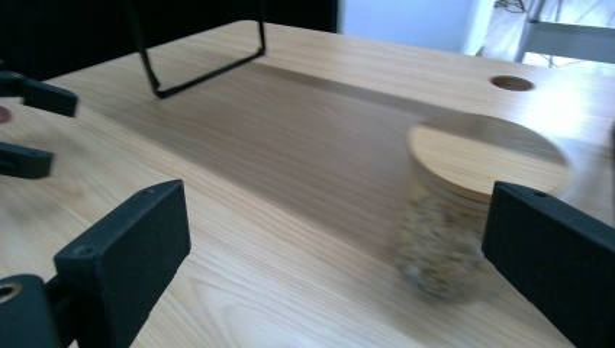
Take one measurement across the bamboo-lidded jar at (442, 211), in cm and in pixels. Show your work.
Actual size ≈ 9.9 cm
Edges: (397, 266), (514, 124)
Size in pixels = √((514 - 397)² + (266 - 124)²) = 184 px
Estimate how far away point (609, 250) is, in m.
0.061
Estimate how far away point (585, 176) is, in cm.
25.5
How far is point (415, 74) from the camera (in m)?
0.427
